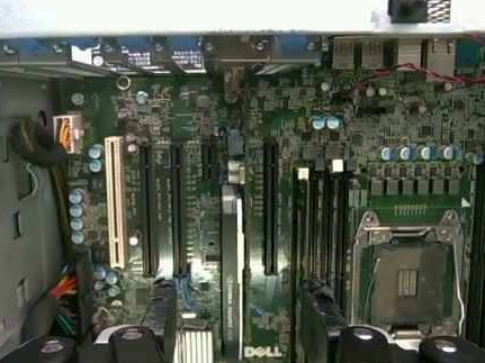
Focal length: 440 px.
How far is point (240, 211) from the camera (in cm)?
22.9
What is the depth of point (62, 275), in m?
0.274
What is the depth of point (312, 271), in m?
0.303
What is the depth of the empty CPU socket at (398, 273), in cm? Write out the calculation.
Actual span ≈ 7.3 cm
Opposite edges: (352, 273), (456, 273)
Span in pixels = 456 − 352 = 104 px
Depth = focal length × actual span ÷ span in pixels = 440 × 7.3 ÷ 104 = 30.9 cm
